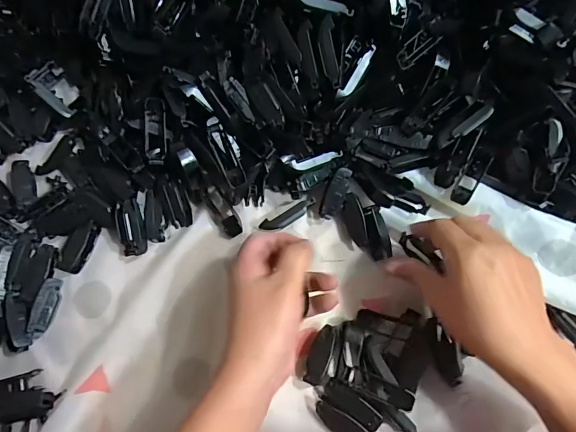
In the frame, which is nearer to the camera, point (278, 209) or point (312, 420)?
point (312, 420)

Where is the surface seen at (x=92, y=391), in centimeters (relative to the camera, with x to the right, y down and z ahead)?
(-15.6, 14.0, 32.6)

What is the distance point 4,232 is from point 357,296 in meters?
0.314

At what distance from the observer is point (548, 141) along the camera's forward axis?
337 millimetres

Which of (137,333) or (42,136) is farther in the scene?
(42,136)

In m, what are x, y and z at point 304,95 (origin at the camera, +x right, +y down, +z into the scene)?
(0.014, -0.106, 0.361)

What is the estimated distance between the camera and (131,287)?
357mm

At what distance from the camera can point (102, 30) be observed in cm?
36.3

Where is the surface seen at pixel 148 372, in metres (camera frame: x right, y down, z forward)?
(-0.115, 0.129, 0.336)

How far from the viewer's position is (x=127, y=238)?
35.1cm

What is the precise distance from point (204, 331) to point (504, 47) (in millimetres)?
340

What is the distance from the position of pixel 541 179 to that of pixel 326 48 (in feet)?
0.681

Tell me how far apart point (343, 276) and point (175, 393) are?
0.566ft

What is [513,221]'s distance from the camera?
0.354 metres

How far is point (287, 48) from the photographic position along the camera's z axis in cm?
33.7

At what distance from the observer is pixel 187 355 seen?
33.9 centimetres

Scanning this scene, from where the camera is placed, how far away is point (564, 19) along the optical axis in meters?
0.313

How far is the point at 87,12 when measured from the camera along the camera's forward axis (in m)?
0.357

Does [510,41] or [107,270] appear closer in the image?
[510,41]

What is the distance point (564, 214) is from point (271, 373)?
285 mm

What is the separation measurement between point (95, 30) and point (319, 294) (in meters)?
0.301
